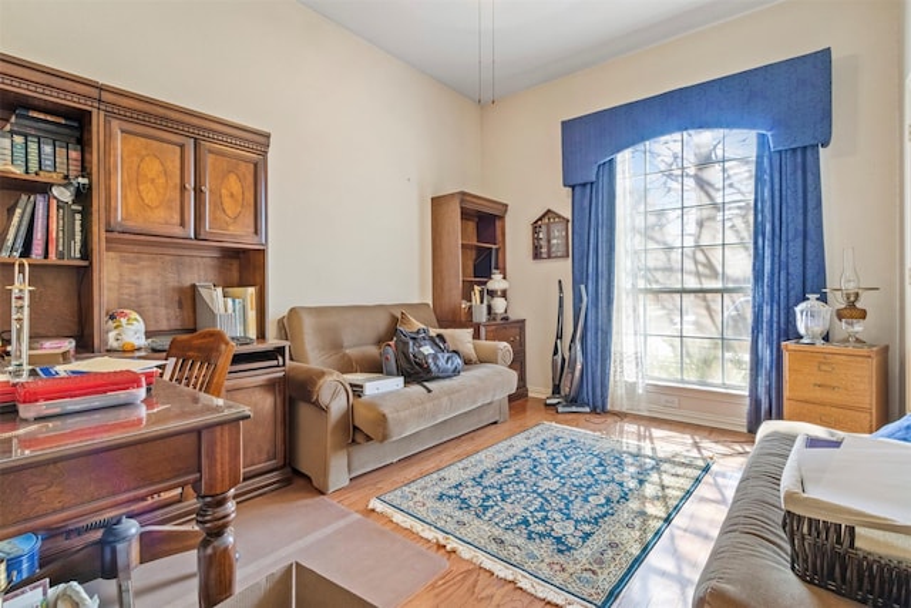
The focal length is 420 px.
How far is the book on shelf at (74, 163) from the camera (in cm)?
194.4
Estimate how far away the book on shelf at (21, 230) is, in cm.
180.9
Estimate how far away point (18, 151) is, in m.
1.816
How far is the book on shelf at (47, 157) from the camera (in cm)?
188.0
